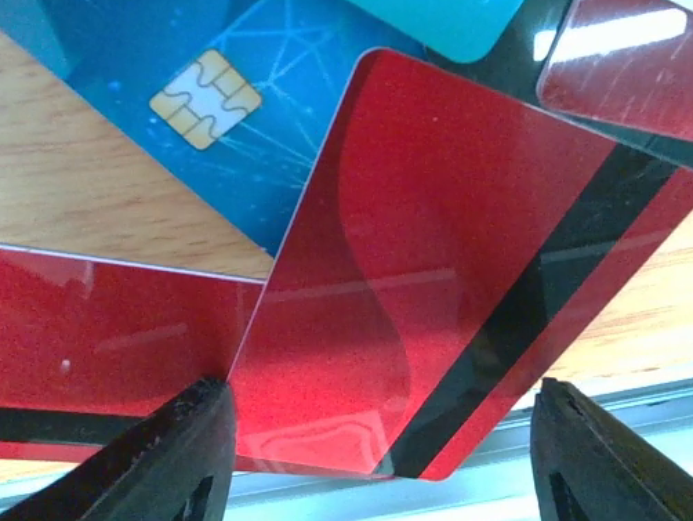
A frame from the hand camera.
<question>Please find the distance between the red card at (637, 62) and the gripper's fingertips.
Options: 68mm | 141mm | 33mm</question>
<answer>68mm</answer>
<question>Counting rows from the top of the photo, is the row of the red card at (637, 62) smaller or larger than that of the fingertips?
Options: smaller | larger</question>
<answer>smaller</answer>
